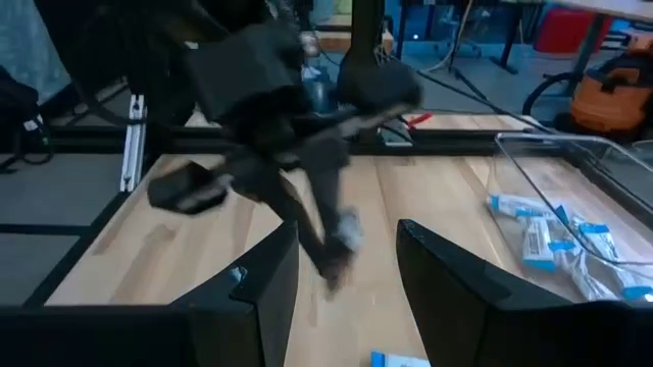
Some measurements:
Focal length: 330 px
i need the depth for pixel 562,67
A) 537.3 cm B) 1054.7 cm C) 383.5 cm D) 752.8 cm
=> C) 383.5 cm
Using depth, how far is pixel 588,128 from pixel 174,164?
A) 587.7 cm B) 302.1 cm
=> B) 302.1 cm
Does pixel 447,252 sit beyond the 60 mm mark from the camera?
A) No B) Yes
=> B) Yes
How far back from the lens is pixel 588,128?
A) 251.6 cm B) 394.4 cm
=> A) 251.6 cm
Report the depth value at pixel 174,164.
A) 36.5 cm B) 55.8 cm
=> B) 55.8 cm
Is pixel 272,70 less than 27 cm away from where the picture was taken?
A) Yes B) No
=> A) Yes
